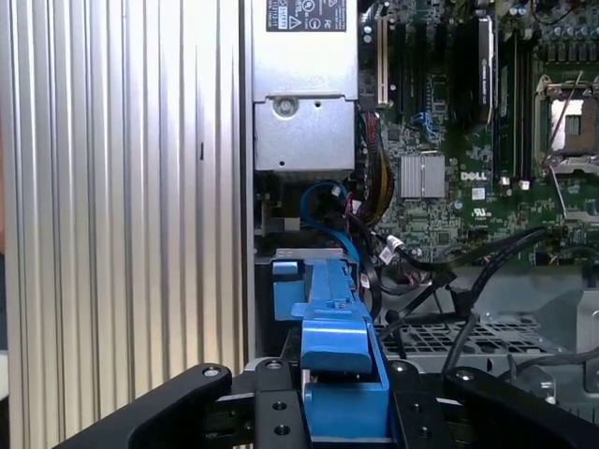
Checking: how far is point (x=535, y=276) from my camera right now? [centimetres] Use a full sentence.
The range from the camera to point (x=535, y=276) is 39.1 cm.
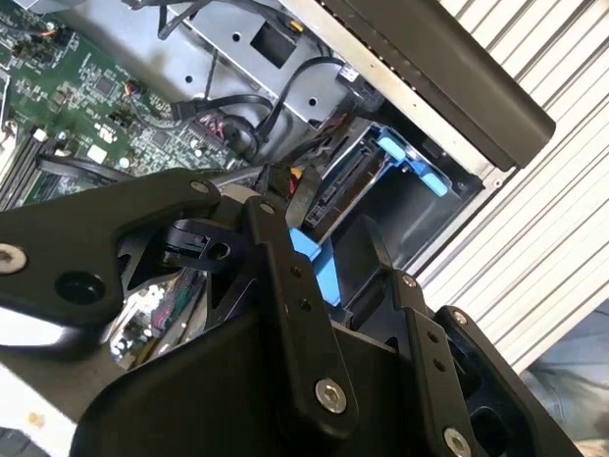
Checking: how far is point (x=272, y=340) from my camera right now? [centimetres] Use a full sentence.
The range from the camera to point (x=272, y=340) is 7.4 cm.
